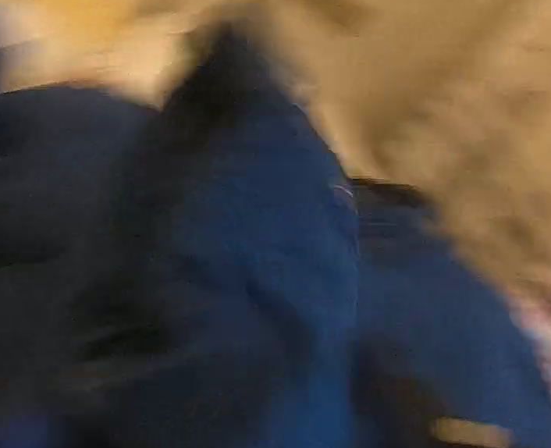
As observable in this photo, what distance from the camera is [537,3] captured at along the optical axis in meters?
0.796

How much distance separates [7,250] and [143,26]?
0.805 meters

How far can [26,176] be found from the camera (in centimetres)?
20.4

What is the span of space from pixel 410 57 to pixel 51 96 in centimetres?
101.0

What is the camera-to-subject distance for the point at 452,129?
2.933 ft

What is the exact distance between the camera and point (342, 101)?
1.156 meters

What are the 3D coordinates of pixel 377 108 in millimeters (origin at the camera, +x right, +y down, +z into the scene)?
(261, -287, 1176)

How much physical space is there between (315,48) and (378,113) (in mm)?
239

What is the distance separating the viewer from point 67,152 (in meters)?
0.238

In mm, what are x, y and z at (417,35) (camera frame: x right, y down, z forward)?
(352, -444, 1060)

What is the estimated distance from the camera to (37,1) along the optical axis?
69.3 centimetres

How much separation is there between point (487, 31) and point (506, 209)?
1.697 feet

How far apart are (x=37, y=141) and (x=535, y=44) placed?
899 mm

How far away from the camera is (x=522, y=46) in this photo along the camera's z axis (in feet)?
2.651

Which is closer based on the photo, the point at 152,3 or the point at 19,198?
the point at 19,198

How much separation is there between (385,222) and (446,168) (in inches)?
22.16

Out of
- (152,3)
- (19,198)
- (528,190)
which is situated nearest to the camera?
(19,198)

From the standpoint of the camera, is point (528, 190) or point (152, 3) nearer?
point (528, 190)

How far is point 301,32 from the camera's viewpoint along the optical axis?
104.1cm

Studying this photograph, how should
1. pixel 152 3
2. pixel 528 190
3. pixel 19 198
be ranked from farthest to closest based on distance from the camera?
pixel 152 3 > pixel 528 190 > pixel 19 198

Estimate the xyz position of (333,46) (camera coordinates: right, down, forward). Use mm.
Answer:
(144, -411, 1069)

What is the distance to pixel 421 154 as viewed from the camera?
0.926m

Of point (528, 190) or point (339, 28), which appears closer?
point (528, 190)
